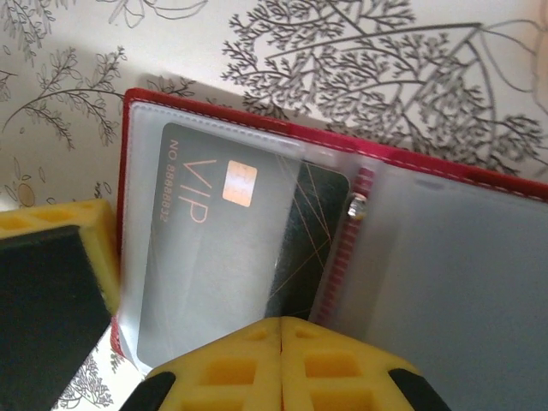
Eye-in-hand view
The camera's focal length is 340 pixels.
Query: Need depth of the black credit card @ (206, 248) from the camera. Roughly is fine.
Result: 103 mm
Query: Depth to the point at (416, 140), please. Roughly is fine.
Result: 78 mm
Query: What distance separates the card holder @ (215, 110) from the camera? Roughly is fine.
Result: 98 mm
